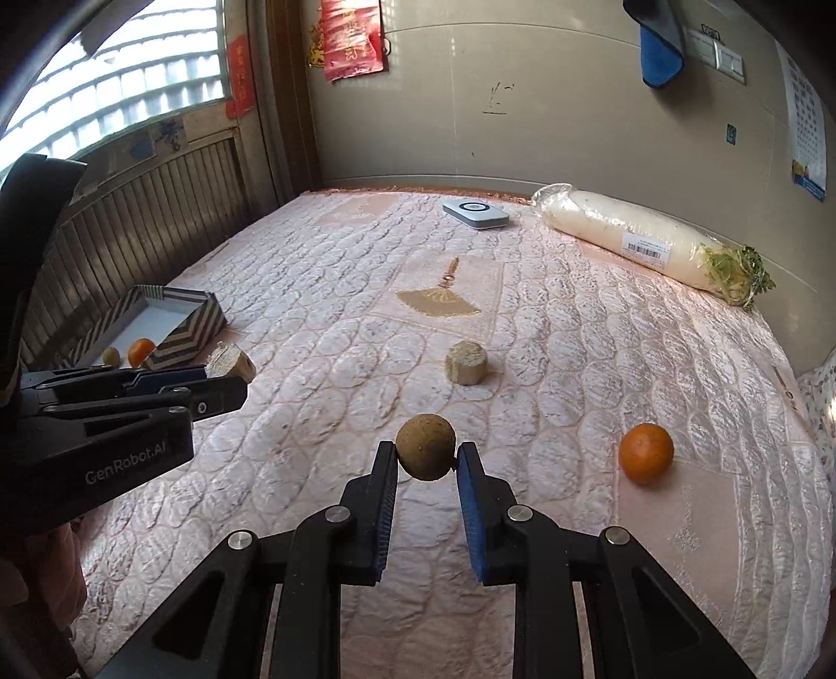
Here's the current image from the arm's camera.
Prompt: I'm about to grab the brown round fruit at [425, 442]. How wide is it, in m? Leave out the unit.
Response: 0.022

Prompt: Guess how far the brown round fruit at [425, 442] is from the lens. Report lengths in m. Leave out the unit.
Response: 0.114

Prompt: how far the orange at [646, 451] from the brown round fruit at [425, 442]
Report lengths in m. Leave out the unit.
Response: 0.116

